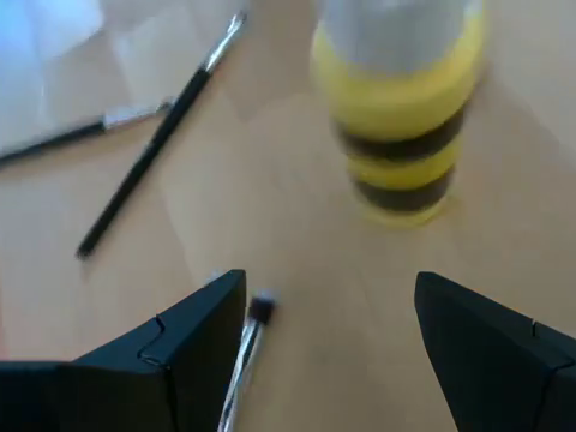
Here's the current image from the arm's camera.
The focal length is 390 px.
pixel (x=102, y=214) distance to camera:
176 millimetres
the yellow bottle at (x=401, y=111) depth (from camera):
75 millimetres
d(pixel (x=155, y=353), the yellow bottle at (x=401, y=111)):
62 millimetres
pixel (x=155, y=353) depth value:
62 millimetres
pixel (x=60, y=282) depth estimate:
175 millimetres
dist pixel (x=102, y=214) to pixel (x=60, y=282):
36 millimetres
